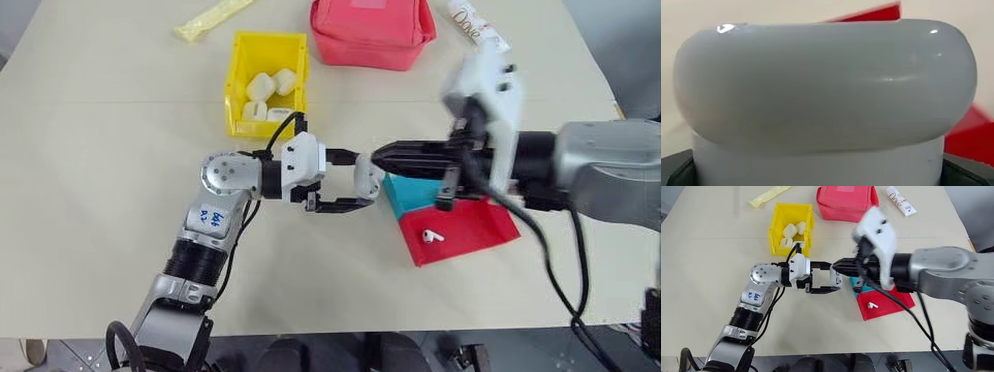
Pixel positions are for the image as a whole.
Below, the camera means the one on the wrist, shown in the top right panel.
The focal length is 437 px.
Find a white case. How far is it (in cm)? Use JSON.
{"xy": [822, 152], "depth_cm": 8.0}
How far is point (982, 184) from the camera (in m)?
0.077
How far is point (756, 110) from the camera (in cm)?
7.5
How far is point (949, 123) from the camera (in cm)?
7.7
